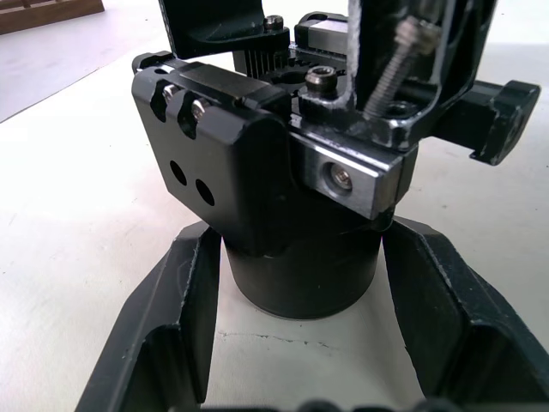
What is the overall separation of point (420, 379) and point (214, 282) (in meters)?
0.050

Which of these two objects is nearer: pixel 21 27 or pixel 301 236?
pixel 301 236

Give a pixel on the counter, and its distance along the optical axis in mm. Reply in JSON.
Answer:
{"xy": [69, 172], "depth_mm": 162}

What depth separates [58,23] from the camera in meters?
0.411

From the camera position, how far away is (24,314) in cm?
10.3

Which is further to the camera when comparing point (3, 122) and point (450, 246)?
point (3, 122)

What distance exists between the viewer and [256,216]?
6.2cm

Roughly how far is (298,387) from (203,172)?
58mm

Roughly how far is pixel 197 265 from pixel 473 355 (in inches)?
2.10

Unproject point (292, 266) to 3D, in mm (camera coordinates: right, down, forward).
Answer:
(4, 14, 78)

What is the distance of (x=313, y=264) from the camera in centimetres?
7.8

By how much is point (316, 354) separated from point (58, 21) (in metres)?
0.504

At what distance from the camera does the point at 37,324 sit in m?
0.100

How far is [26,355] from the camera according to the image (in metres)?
0.093

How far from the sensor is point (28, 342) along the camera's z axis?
0.095 m

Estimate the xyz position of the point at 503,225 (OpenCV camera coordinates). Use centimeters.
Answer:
(7.7, 0.7, 11.2)

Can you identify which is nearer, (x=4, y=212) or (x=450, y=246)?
(x=450, y=246)

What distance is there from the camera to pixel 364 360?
87 millimetres
